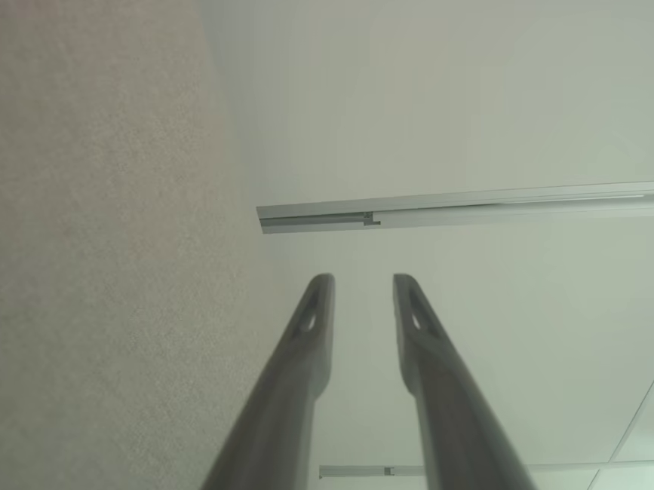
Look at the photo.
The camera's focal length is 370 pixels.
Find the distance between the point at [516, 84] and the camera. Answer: I'd say 47.9 centimeters.
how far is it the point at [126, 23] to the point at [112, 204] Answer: I get 9.9 centimeters.
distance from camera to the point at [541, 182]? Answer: It's 56.5 centimeters away.
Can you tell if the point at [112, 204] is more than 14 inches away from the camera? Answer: No.
